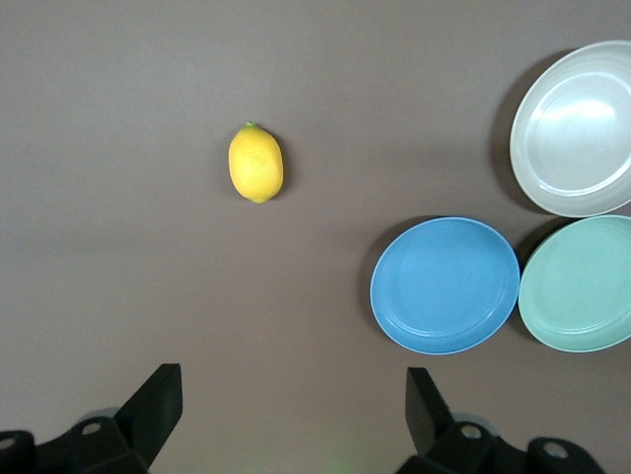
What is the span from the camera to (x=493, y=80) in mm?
450

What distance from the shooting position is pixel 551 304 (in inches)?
20.68

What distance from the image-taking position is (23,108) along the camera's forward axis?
1.521ft

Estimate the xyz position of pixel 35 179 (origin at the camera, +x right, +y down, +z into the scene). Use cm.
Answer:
(-36.5, -8.0, 48.9)

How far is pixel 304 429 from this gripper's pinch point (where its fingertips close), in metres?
0.498

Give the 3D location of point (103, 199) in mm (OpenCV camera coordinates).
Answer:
(-282, -54, 497)

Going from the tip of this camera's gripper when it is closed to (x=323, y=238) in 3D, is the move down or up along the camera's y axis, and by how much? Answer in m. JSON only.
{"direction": "up", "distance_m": 0.066}

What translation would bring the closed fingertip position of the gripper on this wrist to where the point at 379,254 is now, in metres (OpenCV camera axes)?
(0.092, -0.045, 0.352)

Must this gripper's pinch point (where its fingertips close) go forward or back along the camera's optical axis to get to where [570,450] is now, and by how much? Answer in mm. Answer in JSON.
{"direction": "back", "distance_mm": 70}

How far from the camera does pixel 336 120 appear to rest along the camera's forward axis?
0.466 meters

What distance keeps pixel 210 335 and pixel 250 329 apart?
61 mm

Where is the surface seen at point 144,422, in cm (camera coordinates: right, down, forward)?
(-5.4, 5.6, 11.8)

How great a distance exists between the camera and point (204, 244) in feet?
1.686

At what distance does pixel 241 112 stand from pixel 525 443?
658 mm

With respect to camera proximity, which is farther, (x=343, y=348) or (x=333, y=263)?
(x=343, y=348)

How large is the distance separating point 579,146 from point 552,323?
0.242 meters

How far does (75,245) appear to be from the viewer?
1.691 feet

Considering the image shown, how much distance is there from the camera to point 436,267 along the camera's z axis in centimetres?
51.3

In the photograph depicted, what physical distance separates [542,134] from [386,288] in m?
0.270

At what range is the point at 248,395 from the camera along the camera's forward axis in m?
0.585

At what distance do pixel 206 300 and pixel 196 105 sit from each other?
0.260m

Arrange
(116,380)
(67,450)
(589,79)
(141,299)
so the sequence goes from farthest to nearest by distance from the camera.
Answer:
1. (116,380)
2. (141,299)
3. (589,79)
4. (67,450)

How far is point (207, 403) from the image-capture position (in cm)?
59.0

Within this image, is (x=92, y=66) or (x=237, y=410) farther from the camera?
(x=237, y=410)

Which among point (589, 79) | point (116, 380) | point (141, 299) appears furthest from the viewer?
point (116, 380)

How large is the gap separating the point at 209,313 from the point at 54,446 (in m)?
0.451

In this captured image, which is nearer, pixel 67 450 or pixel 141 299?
pixel 67 450
